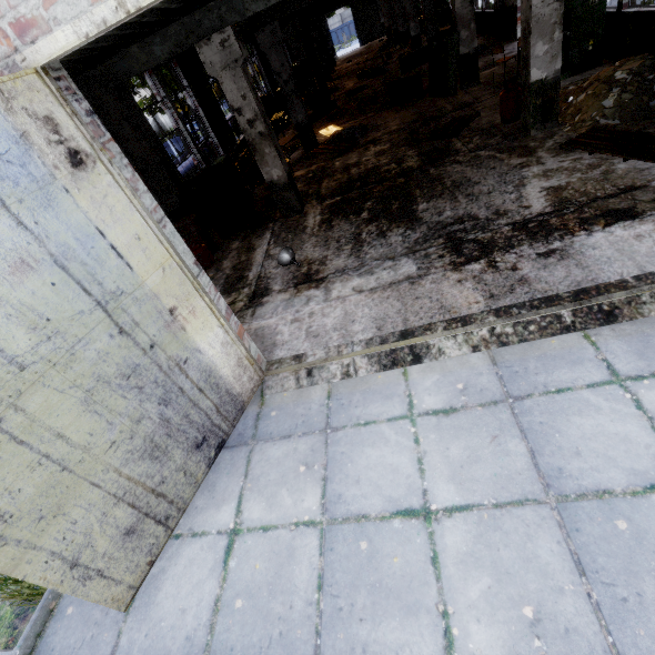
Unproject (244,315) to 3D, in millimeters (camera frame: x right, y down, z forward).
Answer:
(-1523, -219, 6537)

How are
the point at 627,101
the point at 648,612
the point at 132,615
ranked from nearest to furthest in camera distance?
the point at 648,612 < the point at 132,615 < the point at 627,101

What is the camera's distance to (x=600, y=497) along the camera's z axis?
2.83m

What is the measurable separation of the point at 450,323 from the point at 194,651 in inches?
165

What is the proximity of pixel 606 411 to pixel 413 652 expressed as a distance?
2.59 m

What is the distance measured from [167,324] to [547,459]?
3.86 metres

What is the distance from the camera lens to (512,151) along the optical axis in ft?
24.7

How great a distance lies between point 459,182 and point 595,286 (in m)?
4.09

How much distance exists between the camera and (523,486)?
10.1 feet

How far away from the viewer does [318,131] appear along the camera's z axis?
15669 mm

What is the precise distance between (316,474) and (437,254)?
3889 mm

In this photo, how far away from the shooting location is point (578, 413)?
3.34 meters

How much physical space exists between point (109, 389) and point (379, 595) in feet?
9.49

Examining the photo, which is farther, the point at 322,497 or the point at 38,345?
the point at 322,497

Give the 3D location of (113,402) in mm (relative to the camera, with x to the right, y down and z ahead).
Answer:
(-1953, 682, 3261)

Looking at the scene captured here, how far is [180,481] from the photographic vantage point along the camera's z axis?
3.89 m

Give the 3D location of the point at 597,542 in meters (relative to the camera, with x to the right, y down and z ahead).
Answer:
(2.00, 1.59, 2.64)

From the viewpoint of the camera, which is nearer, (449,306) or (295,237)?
(449,306)

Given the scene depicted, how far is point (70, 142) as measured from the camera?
115 inches

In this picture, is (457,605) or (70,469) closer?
(457,605)

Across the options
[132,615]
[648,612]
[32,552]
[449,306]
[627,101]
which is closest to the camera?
[648,612]

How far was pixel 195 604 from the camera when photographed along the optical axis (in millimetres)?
3333

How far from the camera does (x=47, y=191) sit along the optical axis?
9.15 feet
